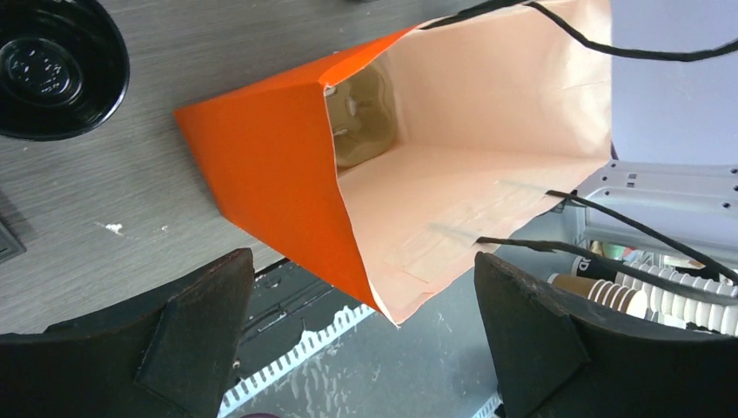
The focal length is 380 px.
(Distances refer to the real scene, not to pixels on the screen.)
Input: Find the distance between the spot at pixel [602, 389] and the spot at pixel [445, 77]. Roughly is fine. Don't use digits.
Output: Thirteen inches.
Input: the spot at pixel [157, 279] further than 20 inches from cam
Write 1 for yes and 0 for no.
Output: 0
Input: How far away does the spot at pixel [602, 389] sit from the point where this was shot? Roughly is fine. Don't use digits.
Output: Three inches.
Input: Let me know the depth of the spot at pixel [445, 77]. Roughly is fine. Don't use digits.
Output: Fourteen inches.
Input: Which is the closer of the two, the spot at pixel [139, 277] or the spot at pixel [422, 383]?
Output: The spot at pixel [139, 277].
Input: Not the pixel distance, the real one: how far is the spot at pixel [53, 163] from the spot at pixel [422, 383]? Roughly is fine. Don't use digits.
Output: Twenty-one inches.
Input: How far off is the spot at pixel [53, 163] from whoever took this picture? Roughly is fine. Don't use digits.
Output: Eleven inches.
